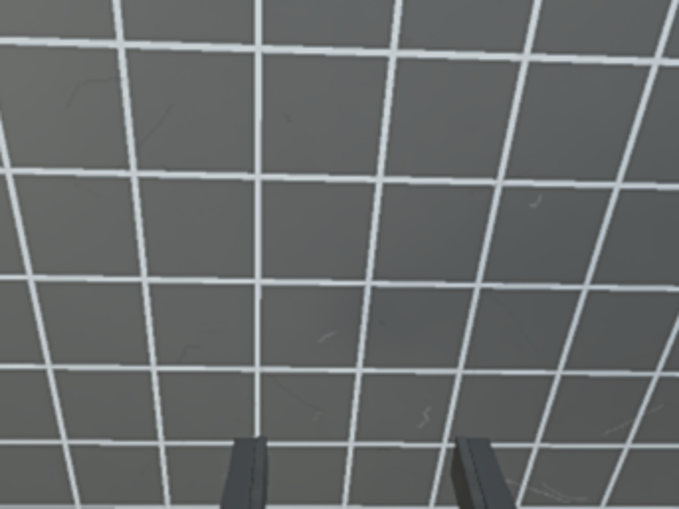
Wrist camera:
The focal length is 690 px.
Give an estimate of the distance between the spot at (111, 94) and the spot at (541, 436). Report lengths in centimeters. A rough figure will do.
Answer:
15 centimeters
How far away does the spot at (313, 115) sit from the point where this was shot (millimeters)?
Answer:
148 millimeters
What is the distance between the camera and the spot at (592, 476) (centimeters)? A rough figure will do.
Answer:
21 centimeters
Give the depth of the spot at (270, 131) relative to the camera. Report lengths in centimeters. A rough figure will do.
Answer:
15 centimeters
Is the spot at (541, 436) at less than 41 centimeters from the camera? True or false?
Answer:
true
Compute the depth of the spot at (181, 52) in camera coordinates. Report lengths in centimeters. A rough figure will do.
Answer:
14 centimeters
